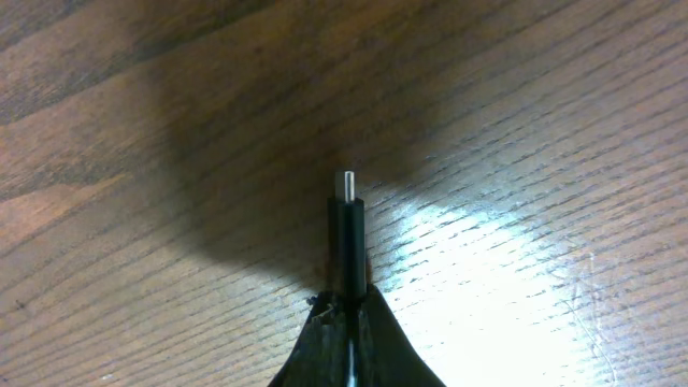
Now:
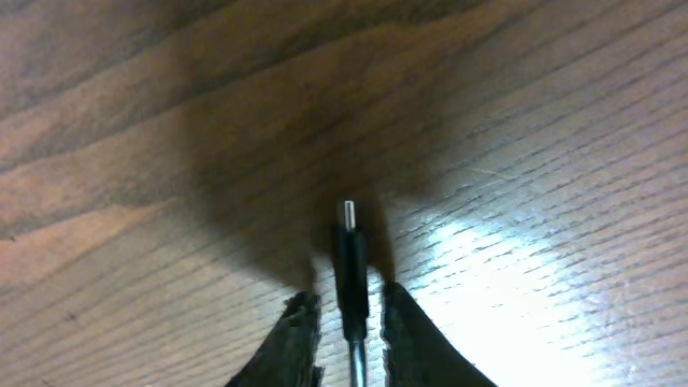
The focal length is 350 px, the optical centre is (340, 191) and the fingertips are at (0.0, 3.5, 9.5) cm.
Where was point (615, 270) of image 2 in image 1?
[581, 243]
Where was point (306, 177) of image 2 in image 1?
[263, 150]
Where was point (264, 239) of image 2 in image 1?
[222, 217]
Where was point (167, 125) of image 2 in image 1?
[109, 94]
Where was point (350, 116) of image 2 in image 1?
[306, 83]
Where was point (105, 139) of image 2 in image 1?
[42, 110]
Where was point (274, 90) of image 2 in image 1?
[223, 55]
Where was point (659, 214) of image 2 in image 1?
[623, 184]
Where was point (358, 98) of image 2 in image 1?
[313, 63]
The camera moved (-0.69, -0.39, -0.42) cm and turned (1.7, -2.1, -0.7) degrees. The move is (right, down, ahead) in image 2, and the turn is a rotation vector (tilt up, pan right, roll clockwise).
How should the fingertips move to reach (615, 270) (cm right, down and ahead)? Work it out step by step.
In image 1: (581, 243)
Lens distortion: small
Corrected for the turn = (581, 243) rotated by (-1.7, 2.1, 0.7) degrees = (601, 258)
Shift in x = 601 − 615 = -14 px
Pixels from centre = 601 − 340 = 261 px
Depth = (focal length × move right − pixels from centre × move ahead) ÷ shift = (350 × (-0.69) − 261 × (-0.42)) ÷ (-14) = (-241.5 − (-109.62)) ÷ (-14) = -131.88 ÷ (-14) = 9.4 cm
Right of the camera = (x − centre x) × depth ÷ focal length = (615 − 340) × 9.4 ÷ 350 = 7.4 cm
Down from the camera = (y − centre y) × depth ÷ focal length = (270 − 191) × 9.4 ÷ 350 = 2.1 cm
Offset = (right, down, depth) − fingertips = (7.4, 2.1, 9.4) − (0.0, 3.5, 9.5) = (7.4, -1.4, -0.1) cm
Would closing now pinch that exact spot? no
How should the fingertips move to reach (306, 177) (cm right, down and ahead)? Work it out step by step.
In image 1: (263, 150)
Lens distortion: small
Corrected for the turn = (263, 150) rotated by (-1.7, 2.1, 0.7) degrees = (277, 160)
Shift in x = 277 − 306 = -29 px
Pixels from centre = 277 − 340 = -63 px
Depth = (focal length × move right − pixels from centre × move ahead) ÷ shift = (350 × (-0.69) − (-63) × (-0.42)) ÷ (-29) = (-241.5 − 26.46) ÷ (-29) = -267.96 ÷ (-29) = 9.2 cm
Right of the camera = (x − centre x) × depth ÷ focal length = (306 − 340) × 9.2 ÷ 350 = -0.9 cm
Down from the camera = (y − centre y) × depth ÷ focal length = (177 − 191) × 9.2 ÷ 350 = -0.4 cm
Offset = (right, down, depth) − fingertips = (-0.9, -0.4, 9.2) − (0.0, 3.5, 9.5) = (-0.9, -3.9, -0.3) cm
Would closing now pinch that exact spot? no
